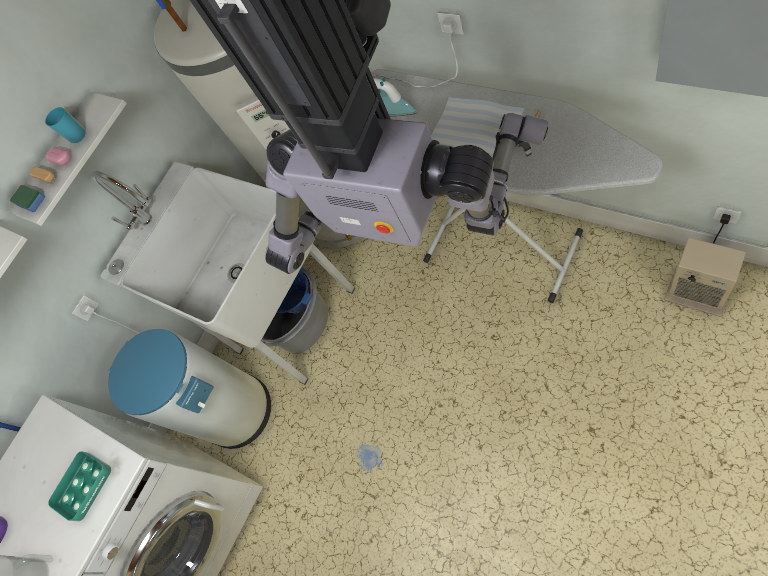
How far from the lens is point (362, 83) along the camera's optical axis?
1.108 meters

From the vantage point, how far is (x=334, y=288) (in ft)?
9.785

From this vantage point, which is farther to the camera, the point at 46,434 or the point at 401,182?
the point at 46,434

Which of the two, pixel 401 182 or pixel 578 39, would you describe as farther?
pixel 578 39

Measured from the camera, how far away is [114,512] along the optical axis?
6.164 ft

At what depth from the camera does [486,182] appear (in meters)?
1.243

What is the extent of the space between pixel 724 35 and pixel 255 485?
2338 mm

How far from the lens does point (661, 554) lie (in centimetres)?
212.1

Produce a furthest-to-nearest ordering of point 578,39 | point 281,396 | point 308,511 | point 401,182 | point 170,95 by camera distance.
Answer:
point 281,396, point 308,511, point 170,95, point 578,39, point 401,182

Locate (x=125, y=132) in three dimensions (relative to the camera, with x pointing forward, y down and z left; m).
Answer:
(2.229, -0.587, 0.976)

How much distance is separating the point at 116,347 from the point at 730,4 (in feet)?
7.970

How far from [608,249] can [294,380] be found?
1574 millimetres

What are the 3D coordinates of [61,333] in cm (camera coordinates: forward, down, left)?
(225.5, 17.4, 123.2)

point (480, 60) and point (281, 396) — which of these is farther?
point (281, 396)

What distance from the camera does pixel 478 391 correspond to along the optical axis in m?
2.555

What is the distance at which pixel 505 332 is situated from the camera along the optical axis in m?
2.627

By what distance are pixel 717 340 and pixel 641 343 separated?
0.281m

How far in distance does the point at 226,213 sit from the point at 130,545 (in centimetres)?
136.0

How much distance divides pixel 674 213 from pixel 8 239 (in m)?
2.395

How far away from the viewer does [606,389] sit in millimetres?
2405

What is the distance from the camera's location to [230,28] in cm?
85.3

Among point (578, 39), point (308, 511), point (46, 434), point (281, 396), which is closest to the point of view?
point (578, 39)

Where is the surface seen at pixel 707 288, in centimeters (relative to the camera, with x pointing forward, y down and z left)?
(227.4, 0.2, -124.6)
